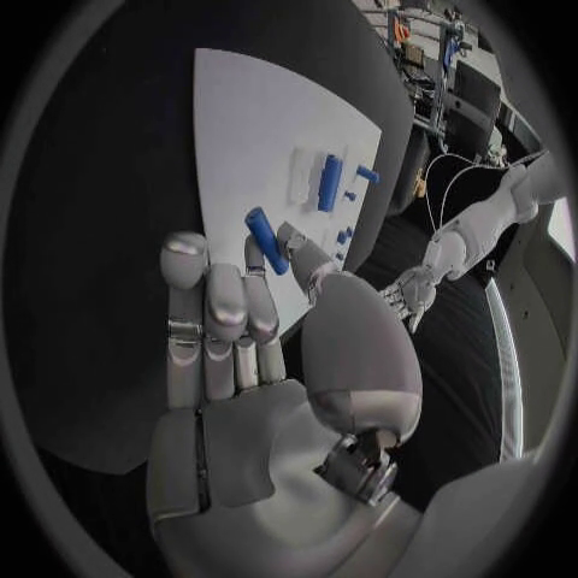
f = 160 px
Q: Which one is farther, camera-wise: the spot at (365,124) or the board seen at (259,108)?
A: That would be the spot at (365,124).
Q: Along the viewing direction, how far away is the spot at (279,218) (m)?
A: Close to 0.208 meters.
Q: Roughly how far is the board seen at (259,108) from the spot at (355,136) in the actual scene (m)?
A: They're about 0.203 meters apart.
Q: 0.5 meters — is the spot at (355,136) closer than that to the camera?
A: yes
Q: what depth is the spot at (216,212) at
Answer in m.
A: 0.144 meters from the camera.
